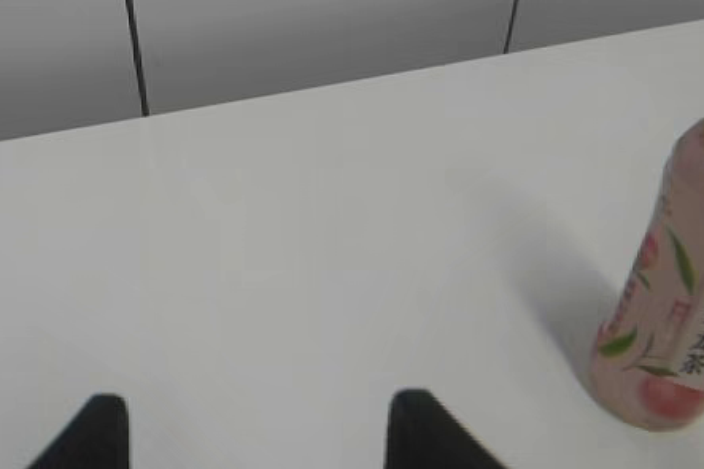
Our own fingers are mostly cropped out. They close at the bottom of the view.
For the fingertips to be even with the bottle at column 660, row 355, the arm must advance 246mm.
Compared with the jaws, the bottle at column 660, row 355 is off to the right.
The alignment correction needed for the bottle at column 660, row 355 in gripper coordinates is 205mm to the right and 129mm down.
